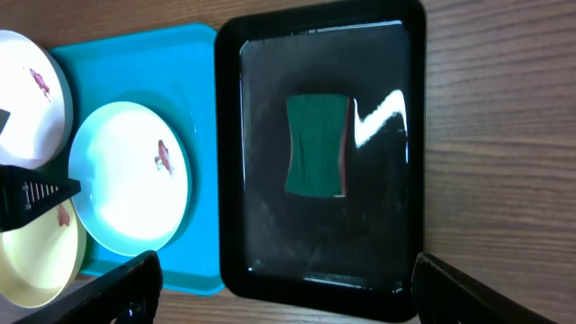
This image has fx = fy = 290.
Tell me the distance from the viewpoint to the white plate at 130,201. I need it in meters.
0.372

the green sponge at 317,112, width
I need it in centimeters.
4.9

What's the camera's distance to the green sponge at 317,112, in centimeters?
26.3

